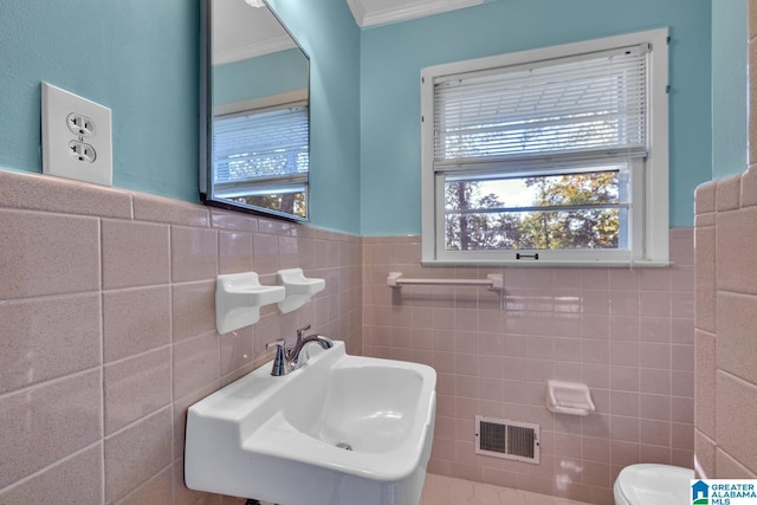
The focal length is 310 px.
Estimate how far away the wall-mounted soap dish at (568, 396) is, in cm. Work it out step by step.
Edges: (547, 399), (594, 404)
Physical size ≈ 22.1 cm
Apparent size = sqrt((594 - 547)^2 + (404 - 399)^2) = 47 px
Depth = focal length * physical size / apparent size = 310 * 22.1 / 47 = 145.8 cm
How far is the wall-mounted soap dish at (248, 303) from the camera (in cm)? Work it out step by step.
Edges: (214, 297), (284, 297)
Physical size ≈ 16.2 cm
Apparent size = 284 - 214 = 70 px
Depth = focal length * physical size / apparent size = 310 * 16.2 / 70 = 71.7 cm
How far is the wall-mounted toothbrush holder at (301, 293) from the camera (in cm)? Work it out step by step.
Edges: (279, 283), (326, 283)
Physical size ≈ 14.6 cm
Apparent size = 326 - 279 = 47 px
Depth = focal length * physical size / apparent size = 310 * 14.6 / 47 = 96.3 cm
